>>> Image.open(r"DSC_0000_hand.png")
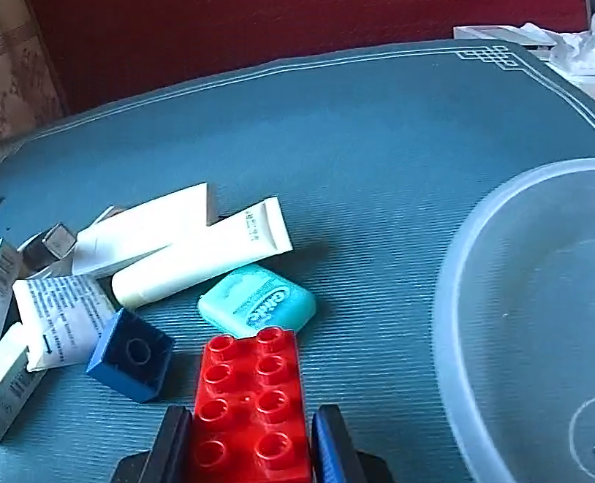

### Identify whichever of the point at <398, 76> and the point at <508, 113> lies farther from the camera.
The point at <398, 76>.

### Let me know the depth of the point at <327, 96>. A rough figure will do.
411 millimeters.

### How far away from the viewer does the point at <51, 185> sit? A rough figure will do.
386 millimeters.

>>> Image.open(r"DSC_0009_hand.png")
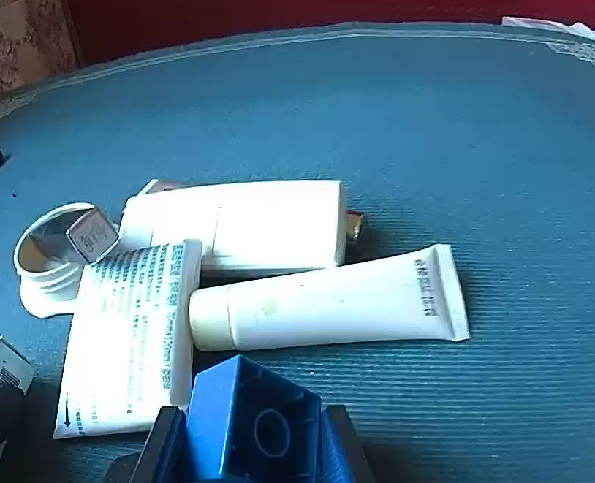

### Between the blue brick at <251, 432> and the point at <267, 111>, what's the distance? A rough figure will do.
250 millimeters.

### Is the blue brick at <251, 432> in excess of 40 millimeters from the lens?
Yes.

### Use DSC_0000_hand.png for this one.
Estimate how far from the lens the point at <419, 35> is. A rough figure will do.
1185 millimeters.

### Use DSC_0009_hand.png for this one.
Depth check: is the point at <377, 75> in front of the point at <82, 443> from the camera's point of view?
No.

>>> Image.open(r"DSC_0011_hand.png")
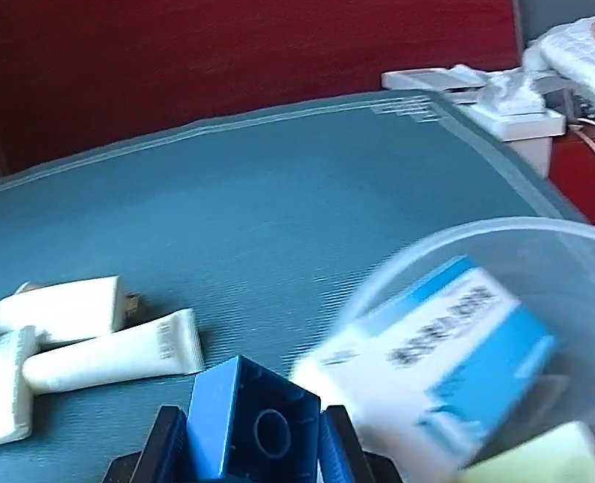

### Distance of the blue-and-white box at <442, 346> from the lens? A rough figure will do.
160 millimeters.

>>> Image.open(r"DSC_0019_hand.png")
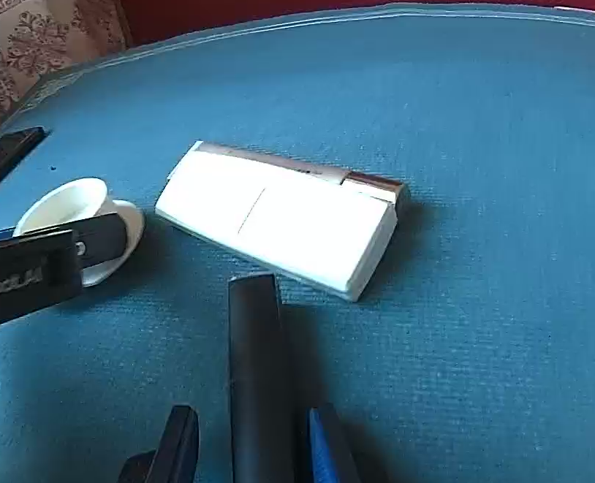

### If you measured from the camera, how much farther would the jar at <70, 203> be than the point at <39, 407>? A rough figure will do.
55 millimeters.

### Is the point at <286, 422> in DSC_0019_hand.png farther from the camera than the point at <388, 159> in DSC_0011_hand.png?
No.

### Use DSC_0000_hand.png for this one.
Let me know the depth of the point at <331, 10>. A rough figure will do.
1132 millimeters.

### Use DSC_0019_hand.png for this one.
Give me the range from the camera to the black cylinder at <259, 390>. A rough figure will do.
115 millimeters.

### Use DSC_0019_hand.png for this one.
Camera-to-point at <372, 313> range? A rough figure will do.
151 millimeters.

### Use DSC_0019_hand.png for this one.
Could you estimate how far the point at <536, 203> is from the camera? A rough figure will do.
177 millimeters.

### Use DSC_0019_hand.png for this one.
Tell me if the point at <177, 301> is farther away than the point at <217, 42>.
No.

